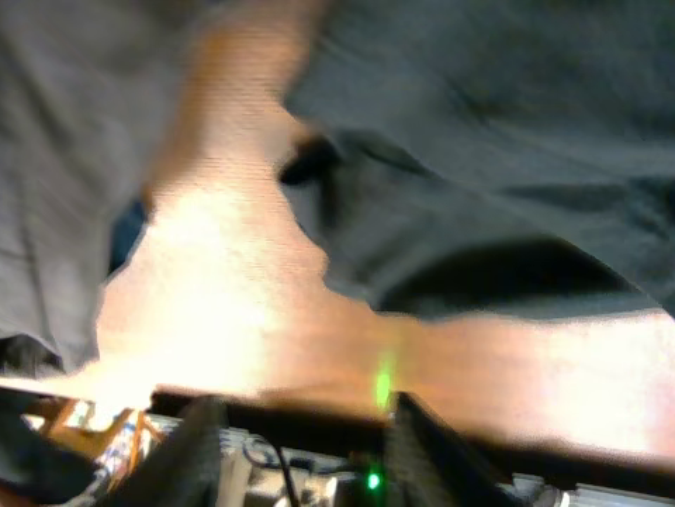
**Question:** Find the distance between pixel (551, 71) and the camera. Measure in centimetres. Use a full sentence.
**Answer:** Pixel (551, 71) has a depth from the camera of 10.1cm.

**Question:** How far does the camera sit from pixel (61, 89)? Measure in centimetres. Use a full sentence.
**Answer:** Seen from the camera, pixel (61, 89) lies at a depth of 7.7cm.

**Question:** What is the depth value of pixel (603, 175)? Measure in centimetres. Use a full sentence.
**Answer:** Pixel (603, 175) is at a depth of 11.6cm.

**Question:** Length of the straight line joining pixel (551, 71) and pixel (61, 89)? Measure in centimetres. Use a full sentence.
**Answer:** The distance of pixel (551, 71) from pixel (61, 89) is about 9.8cm.

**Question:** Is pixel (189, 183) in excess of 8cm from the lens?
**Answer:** yes

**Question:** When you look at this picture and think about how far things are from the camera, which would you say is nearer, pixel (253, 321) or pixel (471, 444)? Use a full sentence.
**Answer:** Of the two, pixel (253, 321) and pixel (471, 444), the one nearest the camera is pixel (253, 321).

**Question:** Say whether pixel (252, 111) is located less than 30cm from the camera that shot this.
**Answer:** yes

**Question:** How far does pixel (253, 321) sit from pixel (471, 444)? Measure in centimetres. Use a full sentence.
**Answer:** Taking depth into account, pixel (471, 444) and pixel (253, 321) are 20.6cm apart.

